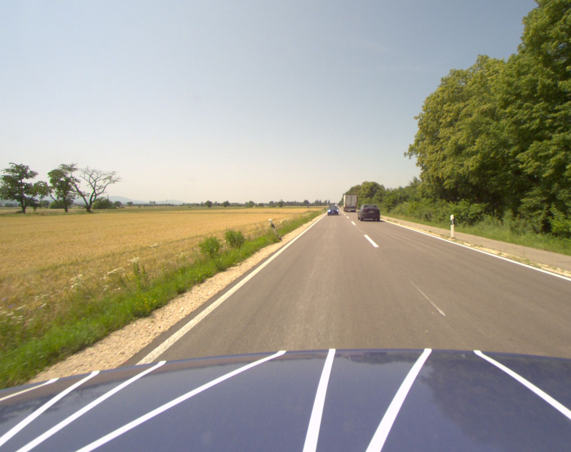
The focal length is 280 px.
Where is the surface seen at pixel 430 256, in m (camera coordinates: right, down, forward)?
(4.69, 1.00, 8.45)

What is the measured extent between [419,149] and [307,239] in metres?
20.6

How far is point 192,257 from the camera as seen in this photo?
34.9ft

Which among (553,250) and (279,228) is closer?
(553,250)

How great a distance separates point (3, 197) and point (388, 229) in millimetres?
101777

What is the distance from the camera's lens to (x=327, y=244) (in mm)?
11837

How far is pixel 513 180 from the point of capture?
54.4ft

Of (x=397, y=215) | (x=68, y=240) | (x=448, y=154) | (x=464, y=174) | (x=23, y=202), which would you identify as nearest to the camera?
(x=68, y=240)

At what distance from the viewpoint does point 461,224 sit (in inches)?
797

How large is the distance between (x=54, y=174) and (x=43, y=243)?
91.1 metres

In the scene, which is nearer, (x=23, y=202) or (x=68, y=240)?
(x=68, y=240)

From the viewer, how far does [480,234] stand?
14947 millimetres

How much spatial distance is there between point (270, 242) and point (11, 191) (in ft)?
313

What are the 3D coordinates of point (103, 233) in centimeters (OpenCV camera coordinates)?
(-1206, 37, 2203)

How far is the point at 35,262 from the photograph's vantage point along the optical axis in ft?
35.0

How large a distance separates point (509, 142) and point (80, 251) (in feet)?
72.5

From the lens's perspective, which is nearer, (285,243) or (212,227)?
(285,243)

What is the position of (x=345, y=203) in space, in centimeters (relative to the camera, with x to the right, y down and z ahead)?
(1426, -521, 6249)

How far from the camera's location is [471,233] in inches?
634

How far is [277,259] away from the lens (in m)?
9.28

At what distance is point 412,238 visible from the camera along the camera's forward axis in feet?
43.1

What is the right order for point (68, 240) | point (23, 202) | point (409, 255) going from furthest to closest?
point (23, 202) > point (68, 240) > point (409, 255)

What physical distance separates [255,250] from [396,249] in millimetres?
5271
